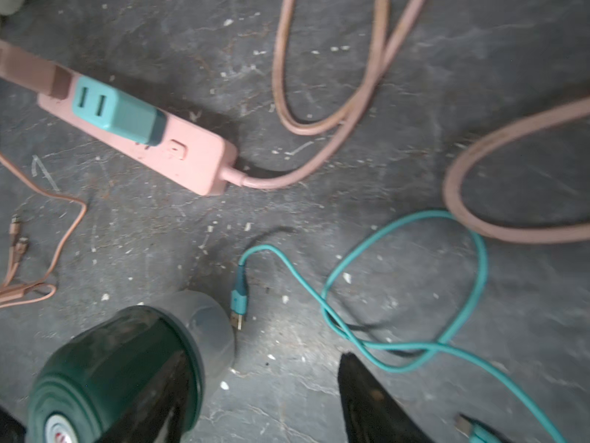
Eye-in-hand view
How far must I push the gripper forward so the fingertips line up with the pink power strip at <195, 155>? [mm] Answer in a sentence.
The approach-axis offset between the TCP and the pink power strip at <195, 155> is 126 mm.
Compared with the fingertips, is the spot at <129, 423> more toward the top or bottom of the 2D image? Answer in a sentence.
The spot at <129, 423> is closer to the bottom edge than the fingertips.
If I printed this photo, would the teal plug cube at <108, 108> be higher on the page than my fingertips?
Yes.
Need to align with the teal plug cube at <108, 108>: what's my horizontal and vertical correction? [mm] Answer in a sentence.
Relative to where the gripper currently aims, the teal plug cube at <108, 108> lies 102 mm left and 78 mm up.
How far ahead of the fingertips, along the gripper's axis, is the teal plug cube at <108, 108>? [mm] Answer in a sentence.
Depth-wise, along the approach, the teal plug cube at <108, 108> lies in front of the fingers by 108 mm.
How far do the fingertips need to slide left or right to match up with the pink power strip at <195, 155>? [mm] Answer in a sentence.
To be in line with the pink power strip at <195, 155>, the fingertips should slide 56 mm left.
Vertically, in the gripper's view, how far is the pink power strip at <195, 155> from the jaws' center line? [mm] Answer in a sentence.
Viewed through the wrist-mounted camera, the pink power strip at <195, 155> is displaced vertically from the gripper's boresight by 45 mm up.
